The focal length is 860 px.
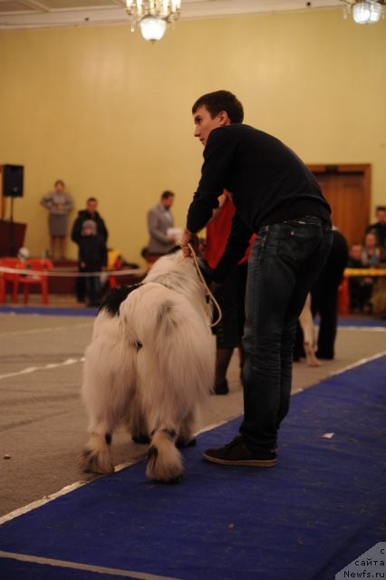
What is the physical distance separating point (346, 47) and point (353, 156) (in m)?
2.26

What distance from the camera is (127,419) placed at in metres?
3.77

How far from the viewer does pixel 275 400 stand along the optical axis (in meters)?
3.84

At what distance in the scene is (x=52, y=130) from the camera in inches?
807

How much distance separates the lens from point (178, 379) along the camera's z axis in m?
3.53

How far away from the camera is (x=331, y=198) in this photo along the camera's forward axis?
18547 millimetres

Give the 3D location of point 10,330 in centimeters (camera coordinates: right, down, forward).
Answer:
(-225, 50, 1062)

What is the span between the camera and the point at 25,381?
21.1ft

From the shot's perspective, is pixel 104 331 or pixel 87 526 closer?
pixel 87 526

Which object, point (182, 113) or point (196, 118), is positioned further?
point (182, 113)

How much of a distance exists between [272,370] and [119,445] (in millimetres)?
971

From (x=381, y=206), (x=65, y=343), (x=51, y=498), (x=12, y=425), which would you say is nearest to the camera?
(x=51, y=498)

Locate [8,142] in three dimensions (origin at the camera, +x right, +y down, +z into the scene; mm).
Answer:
(-4466, -3567, 20906)

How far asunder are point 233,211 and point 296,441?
1.85 metres

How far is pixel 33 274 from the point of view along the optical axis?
1634cm

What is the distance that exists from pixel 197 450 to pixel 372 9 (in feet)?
38.4

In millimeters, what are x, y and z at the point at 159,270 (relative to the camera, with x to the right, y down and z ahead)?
(-151, -89, 3951)

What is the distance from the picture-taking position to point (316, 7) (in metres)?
18.1

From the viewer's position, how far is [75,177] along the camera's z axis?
2028 cm

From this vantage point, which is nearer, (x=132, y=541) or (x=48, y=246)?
(x=132, y=541)

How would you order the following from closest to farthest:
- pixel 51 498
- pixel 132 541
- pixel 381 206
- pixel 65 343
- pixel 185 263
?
pixel 132 541 < pixel 51 498 < pixel 185 263 < pixel 65 343 < pixel 381 206

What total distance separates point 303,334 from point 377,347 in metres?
1.98

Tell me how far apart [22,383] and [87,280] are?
412 inches
